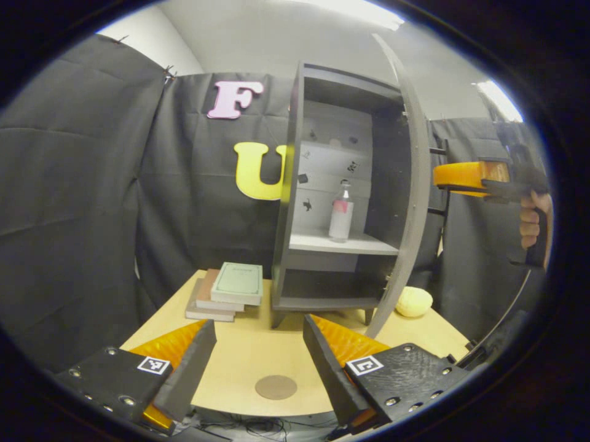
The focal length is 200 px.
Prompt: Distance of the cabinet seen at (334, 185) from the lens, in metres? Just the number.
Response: 0.805

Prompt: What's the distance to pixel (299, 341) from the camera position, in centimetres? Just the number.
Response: 53.7

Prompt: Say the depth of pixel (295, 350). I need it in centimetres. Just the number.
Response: 48.8

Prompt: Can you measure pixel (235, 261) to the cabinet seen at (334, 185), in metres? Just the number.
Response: 0.650

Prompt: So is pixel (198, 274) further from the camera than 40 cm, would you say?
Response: yep

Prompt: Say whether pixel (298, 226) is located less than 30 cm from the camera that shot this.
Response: nope

